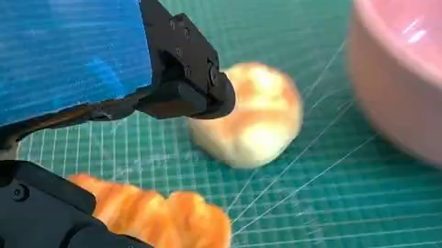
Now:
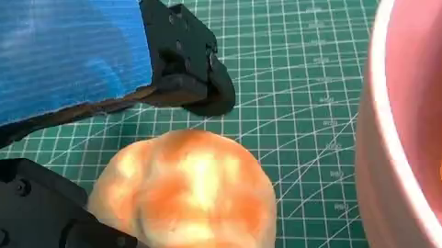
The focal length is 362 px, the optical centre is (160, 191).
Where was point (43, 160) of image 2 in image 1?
hidden
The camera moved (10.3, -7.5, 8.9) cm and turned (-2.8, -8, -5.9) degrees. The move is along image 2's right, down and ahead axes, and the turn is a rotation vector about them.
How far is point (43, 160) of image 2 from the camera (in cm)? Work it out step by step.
Match in image 1: hidden, so can't triangulate
Estimated depth ≈ 20.9 cm
